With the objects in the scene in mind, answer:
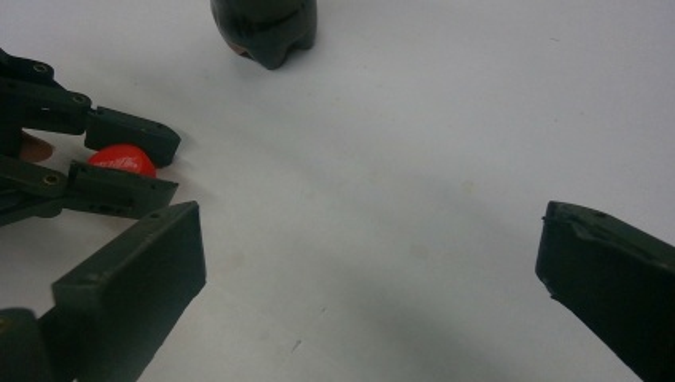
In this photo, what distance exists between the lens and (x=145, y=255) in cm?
6.7

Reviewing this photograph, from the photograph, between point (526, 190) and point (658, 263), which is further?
point (526, 190)

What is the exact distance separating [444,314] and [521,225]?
5.6cm

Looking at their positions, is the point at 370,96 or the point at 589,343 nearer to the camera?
the point at 589,343

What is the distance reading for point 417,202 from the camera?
17.1 cm

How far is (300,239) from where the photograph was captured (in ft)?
0.554

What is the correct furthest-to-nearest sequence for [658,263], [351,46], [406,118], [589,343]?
[351,46] → [406,118] → [589,343] → [658,263]

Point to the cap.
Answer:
(120,159)

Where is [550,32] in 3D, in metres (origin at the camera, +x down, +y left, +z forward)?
(-0.097, -0.131, 0.211)

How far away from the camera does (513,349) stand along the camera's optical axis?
0.458 ft

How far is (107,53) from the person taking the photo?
0.241 metres

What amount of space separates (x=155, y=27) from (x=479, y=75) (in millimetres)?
225

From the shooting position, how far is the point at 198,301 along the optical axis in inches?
6.30

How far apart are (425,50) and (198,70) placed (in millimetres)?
146

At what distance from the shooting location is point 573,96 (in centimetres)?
18.9

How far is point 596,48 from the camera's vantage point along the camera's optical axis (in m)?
0.202

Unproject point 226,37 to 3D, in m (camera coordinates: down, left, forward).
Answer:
(-0.089, 0.064, 0.200)

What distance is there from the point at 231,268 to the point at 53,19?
0.839 ft
